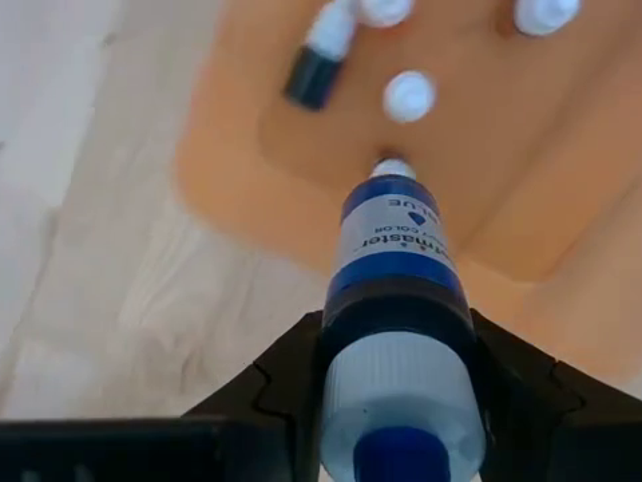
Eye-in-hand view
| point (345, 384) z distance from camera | 2.9 in |
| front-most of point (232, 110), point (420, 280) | point (420, 280) |
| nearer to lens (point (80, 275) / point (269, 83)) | point (269, 83) |
